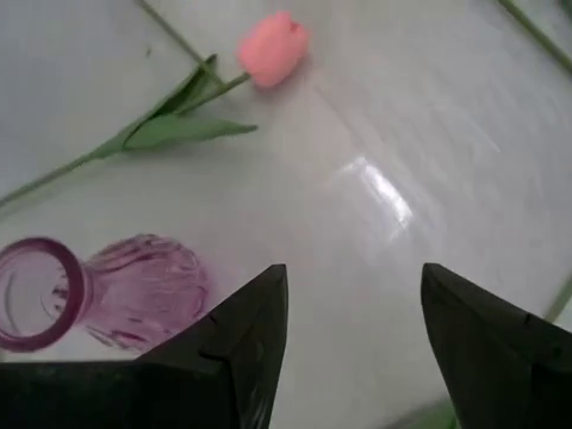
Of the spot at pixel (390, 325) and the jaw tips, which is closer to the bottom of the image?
The spot at pixel (390, 325)
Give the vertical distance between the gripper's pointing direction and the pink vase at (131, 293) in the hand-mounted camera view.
Down 3.1 cm
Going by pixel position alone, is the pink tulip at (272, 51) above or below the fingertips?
Above
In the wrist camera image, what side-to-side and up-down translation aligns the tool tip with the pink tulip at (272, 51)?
Left 3.9 cm / up 6.8 cm
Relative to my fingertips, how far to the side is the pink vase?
Left 9.0 cm
